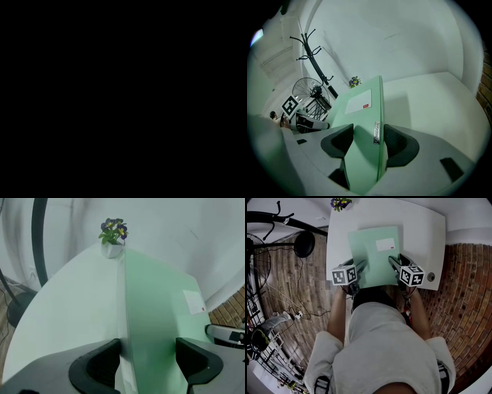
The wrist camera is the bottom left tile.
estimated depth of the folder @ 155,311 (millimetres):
89
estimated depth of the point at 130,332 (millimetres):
74
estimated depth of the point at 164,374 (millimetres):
65
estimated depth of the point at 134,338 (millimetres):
72
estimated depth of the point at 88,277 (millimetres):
257
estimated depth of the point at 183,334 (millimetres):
87
